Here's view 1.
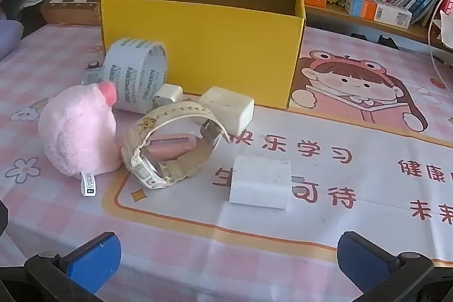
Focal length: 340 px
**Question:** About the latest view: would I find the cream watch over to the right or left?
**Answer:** left

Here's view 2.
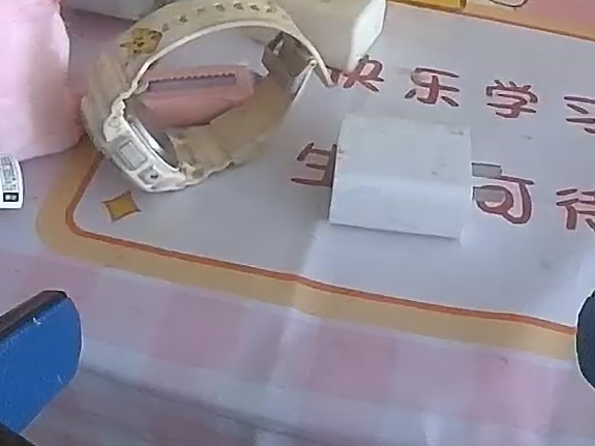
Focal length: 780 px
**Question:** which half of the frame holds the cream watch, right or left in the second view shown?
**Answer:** left

